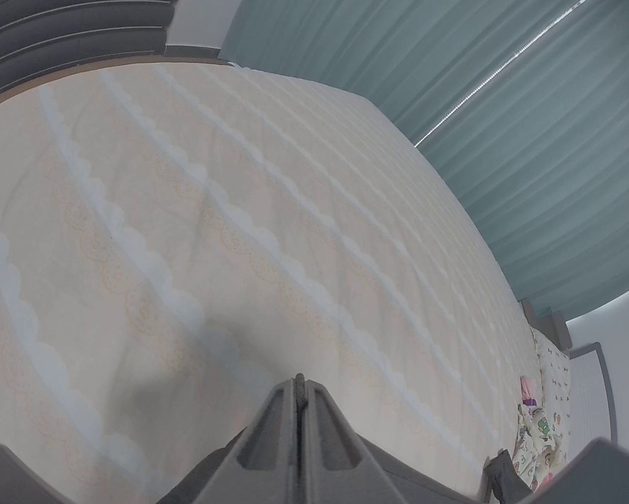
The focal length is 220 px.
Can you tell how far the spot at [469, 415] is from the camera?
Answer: 21.4 cm
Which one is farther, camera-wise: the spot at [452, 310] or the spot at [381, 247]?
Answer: The spot at [452, 310]
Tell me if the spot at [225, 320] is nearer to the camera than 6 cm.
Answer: No
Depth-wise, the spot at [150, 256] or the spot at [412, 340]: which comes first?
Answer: The spot at [150, 256]
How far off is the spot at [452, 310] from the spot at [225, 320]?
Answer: 33.3 cm
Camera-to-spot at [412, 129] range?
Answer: 117.8 cm
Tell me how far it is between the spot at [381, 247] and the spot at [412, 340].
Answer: 11.3 cm
